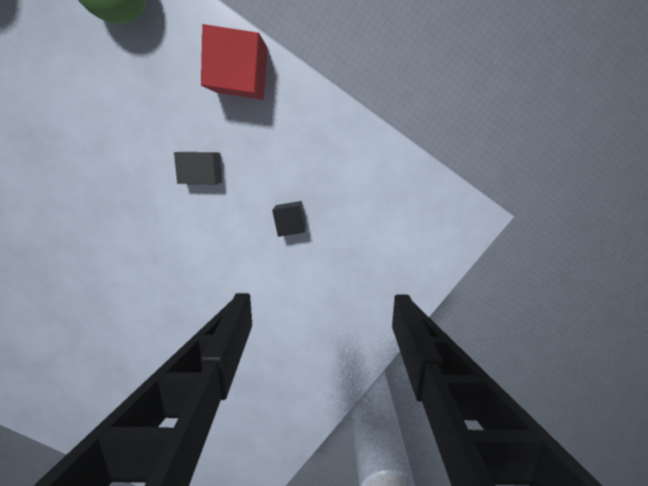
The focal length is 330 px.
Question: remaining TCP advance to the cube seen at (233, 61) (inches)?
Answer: Still 9.5 inches.

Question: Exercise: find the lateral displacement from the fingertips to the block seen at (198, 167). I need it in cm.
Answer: Something like 14.3 centimetres left.

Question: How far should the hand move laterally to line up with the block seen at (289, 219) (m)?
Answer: That's 0.040 metres left.

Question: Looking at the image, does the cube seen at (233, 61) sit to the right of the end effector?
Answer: No

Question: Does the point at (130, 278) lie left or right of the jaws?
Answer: Hmm, left.

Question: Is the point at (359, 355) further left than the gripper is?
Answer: No

